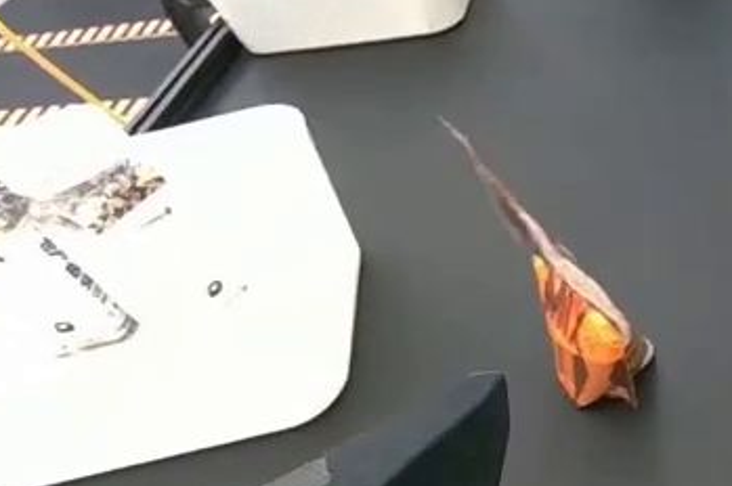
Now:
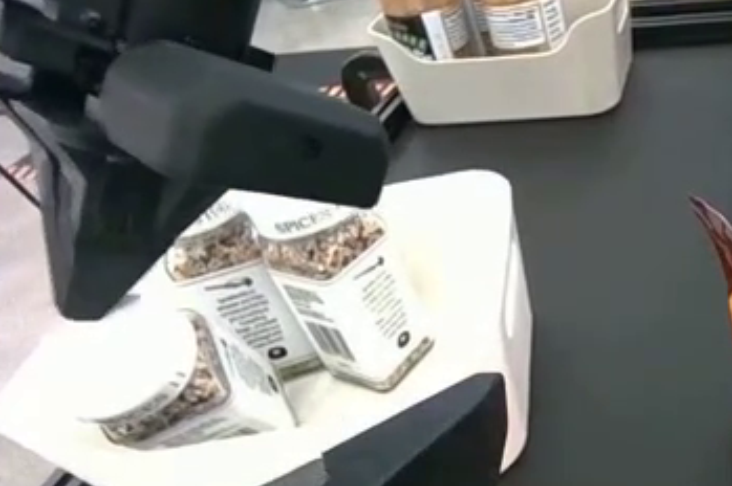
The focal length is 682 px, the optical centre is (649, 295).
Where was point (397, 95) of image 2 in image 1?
[223, 23]
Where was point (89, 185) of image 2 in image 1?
out of view
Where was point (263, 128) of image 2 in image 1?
moved
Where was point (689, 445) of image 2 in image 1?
[507, 368]
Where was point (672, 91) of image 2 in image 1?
[520, 1]
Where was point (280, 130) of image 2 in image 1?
moved
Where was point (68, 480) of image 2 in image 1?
out of view
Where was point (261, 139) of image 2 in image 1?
moved
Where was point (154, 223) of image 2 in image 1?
out of view
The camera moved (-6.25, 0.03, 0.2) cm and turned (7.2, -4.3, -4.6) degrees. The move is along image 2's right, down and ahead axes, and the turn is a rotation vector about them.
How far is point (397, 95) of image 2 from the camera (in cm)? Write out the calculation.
Same point in image 1: (223, 23)
Lens distortion: small
With the camera's turn undone = (223, 23) rotated by (-7.2, 4.3, 4.6) degrees = (325, 99)
Shift in x = 325 - 397 = -72 px
Pixels from centre = 325 - 649 = -324 px
Depth = (focal length × move right - pixels from centre × move ahead) / shift = (682 × (-6.25) - (-324) × 0.2) / (-72) = (-4262.5 - (-64.8)) / (-72) = -4197.7 / (-72) = 58.3 cm
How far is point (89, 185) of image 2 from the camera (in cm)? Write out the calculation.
Same point in image 1: out of view, so can't triangulate
Estimated depth ≈ 20.1 cm
